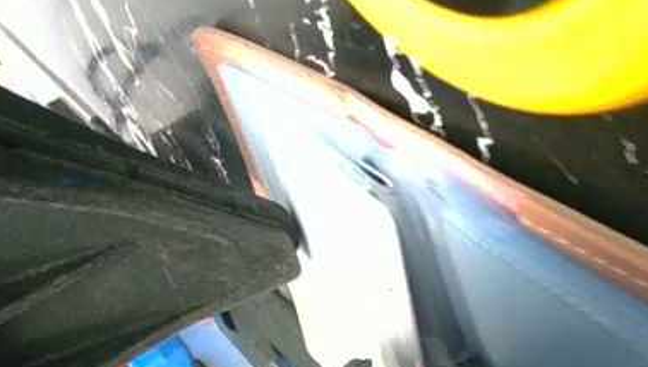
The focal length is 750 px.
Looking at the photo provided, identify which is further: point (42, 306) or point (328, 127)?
point (42, 306)

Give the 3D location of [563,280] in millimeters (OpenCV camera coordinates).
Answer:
(31, 12, 93)

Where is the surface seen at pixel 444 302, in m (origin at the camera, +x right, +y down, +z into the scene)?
(0.021, 0.020, 0.125)

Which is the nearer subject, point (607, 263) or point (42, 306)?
point (607, 263)

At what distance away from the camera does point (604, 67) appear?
4.6cm

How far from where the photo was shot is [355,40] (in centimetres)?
11.8

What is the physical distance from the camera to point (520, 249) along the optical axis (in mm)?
98

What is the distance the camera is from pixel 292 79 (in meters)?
0.141

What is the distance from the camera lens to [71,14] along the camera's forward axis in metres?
0.294

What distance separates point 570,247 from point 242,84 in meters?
0.090

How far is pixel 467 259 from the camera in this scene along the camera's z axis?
0.366 ft

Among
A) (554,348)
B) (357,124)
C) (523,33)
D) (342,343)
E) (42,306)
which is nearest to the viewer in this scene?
(523,33)

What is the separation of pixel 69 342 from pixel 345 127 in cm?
8.0

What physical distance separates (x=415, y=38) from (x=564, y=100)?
0.016 meters

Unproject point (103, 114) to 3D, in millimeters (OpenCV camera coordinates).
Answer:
(-100, -31, 364)

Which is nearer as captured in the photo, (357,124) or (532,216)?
(532,216)

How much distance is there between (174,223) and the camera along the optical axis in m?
0.152

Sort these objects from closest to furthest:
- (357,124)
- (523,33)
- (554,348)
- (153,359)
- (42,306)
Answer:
1. (523,33)
2. (554,348)
3. (357,124)
4. (42,306)
5. (153,359)

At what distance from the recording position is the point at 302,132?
144mm

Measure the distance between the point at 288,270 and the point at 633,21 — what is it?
0.131 meters

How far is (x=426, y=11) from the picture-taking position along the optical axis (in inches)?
2.33

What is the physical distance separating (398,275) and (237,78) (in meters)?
0.057
